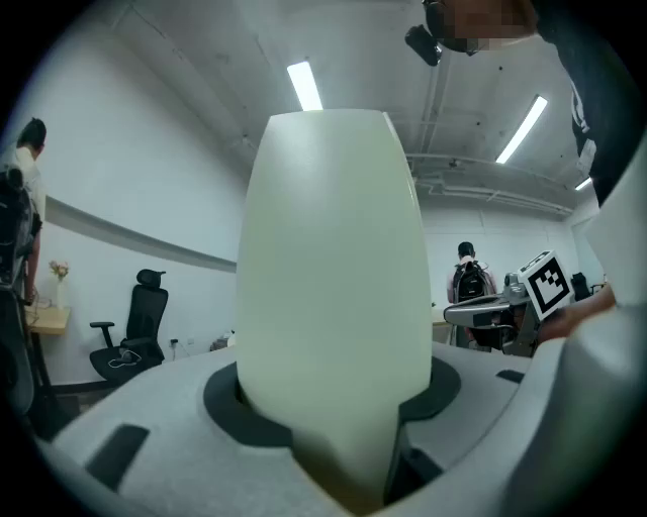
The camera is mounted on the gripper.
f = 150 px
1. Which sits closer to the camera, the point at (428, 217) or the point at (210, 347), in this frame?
point at (210, 347)
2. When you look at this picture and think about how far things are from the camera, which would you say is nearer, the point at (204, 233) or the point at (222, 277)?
point at (204, 233)
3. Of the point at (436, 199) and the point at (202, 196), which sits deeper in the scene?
point at (436, 199)
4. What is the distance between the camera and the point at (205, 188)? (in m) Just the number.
1.53
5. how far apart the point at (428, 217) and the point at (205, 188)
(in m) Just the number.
3.60
